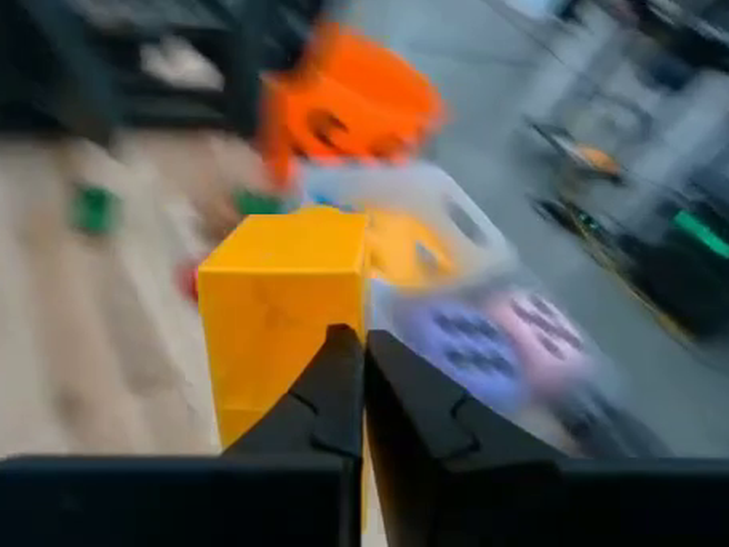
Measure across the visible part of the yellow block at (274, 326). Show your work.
Real size ≈ 3.1 cm
Opposite edges: (207, 336), (363, 313)
Size in the image = √((363 - 207)² + (336 - 313)²) = 158 px
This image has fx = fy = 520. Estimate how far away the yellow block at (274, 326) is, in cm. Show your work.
Depth = focal length × real size / size in the image = 520 × 3.1 / 158 = 10.2 cm
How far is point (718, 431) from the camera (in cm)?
206.9
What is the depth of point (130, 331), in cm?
37.7
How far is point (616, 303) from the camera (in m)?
2.465
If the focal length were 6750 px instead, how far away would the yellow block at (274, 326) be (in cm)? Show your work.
Depth = focal length × real size / size in the image = 6750 × 3.1 / 158 = 132.4 cm
